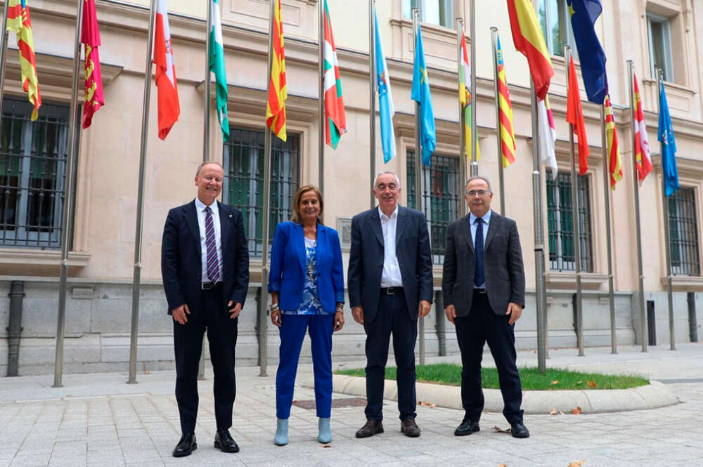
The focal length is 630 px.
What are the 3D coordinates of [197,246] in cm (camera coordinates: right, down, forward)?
(-115, 10, 474)

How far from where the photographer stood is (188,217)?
483 centimetres

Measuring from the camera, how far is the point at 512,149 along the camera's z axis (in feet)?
38.3

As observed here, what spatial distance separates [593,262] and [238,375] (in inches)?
421

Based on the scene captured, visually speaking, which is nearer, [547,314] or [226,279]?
[226,279]

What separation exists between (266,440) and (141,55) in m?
8.69

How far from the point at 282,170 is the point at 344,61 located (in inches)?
108

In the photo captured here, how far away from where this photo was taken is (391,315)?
17.3ft

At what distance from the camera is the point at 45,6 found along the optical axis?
10.7 m

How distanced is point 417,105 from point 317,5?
11.7 ft

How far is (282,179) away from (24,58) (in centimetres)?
534

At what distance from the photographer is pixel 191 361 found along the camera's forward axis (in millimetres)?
4703

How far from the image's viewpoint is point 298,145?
13.1m

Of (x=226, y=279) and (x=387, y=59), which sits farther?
(x=387, y=59)

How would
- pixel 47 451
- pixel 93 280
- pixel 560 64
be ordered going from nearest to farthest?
pixel 47 451 < pixel 93 280 < pixel 560 64

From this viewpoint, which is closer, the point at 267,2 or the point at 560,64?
the point at 267,2

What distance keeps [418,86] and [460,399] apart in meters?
6.52

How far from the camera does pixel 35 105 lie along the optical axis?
8.93 m

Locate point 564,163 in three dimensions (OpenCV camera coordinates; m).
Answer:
(5.58, -1.82, 16.61)

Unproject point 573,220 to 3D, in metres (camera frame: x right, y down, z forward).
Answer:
(4.79, -0.27, 13.66)

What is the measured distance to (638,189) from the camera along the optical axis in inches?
638

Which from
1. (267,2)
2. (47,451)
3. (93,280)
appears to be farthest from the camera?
(267,2)

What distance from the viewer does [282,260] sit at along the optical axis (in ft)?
16.8
